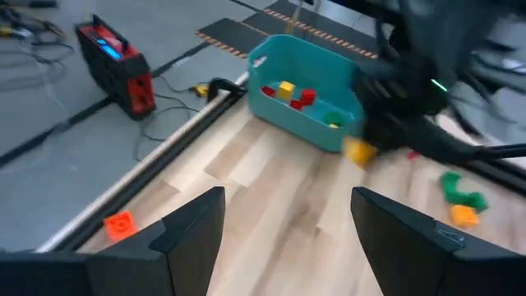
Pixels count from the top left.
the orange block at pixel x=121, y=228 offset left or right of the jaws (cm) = 21.1 left
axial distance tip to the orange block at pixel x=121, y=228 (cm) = 21.0
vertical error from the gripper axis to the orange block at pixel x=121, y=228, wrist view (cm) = 17.2 down
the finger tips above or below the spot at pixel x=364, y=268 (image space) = above
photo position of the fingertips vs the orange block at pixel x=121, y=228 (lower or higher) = higher
